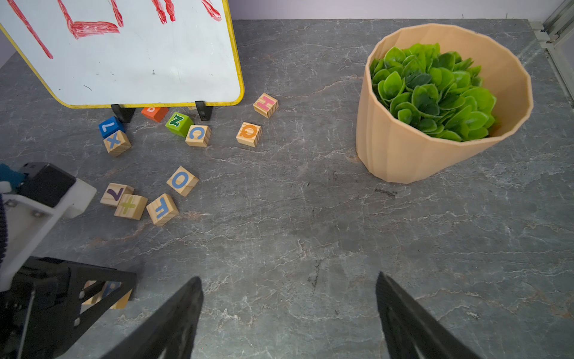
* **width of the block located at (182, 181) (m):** 0.034
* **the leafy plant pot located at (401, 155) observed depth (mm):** 196
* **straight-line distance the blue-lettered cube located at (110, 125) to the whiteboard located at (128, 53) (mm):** 121
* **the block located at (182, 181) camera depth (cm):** 28.7
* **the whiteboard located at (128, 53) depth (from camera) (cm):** 29.0
